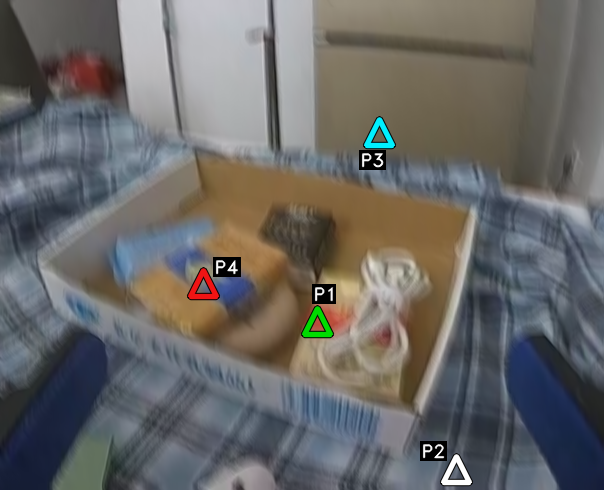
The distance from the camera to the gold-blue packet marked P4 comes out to 27 centimetres.
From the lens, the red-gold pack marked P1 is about 27 centimetres away.
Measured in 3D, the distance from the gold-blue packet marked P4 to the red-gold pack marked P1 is 7 centimetres.
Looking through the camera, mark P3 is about 118 centimetres away.
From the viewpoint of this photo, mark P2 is 21 centimetres away.
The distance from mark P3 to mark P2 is 105 centimetres.
